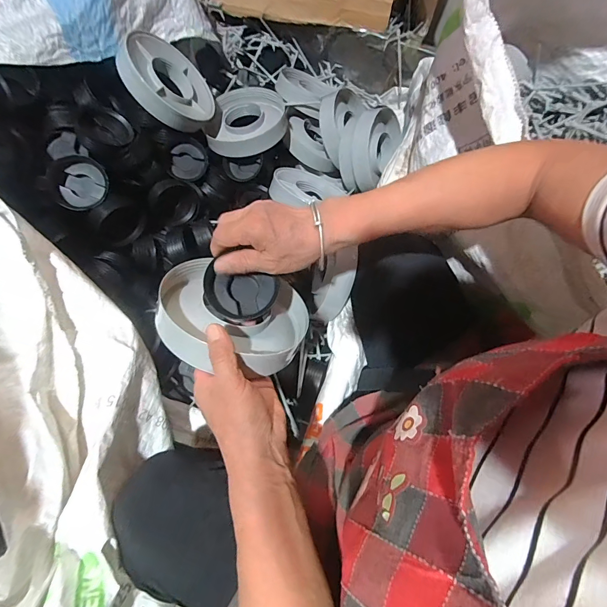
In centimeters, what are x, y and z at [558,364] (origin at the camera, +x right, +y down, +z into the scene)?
(13.4, 3.2, 18.8)

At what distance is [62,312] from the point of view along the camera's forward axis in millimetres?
418

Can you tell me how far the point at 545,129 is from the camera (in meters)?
0.562

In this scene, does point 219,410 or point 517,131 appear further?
point 517,131

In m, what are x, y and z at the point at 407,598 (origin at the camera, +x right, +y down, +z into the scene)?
(0.054, 0.154, 0.186)

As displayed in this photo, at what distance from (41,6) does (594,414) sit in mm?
791

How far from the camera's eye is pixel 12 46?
464 millimetres

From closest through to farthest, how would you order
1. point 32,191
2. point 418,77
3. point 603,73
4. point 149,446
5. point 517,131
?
point 517,131
point 149,446
point 32,191
point 603,73
point 418,77

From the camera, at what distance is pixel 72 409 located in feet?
1.360

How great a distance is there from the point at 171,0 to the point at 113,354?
23.95 inches

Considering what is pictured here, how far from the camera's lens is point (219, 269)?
343 millimetres

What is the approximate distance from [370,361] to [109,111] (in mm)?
548

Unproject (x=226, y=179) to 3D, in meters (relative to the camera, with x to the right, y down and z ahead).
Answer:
(-0.144, -0.231, 0.652)

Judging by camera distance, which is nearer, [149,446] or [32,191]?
[149,446]

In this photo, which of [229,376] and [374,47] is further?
[374,47]

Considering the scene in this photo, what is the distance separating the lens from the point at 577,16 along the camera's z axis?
0.525 meters

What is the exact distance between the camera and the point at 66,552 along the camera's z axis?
34.8cm

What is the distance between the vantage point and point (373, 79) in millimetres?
877

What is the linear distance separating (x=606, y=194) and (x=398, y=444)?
8.96 inches

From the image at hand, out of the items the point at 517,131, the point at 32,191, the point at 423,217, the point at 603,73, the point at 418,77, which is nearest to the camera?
the point at 423,217

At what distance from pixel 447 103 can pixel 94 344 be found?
583 mm

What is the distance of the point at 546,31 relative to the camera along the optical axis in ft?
1.808

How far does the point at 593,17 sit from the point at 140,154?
0.711 m
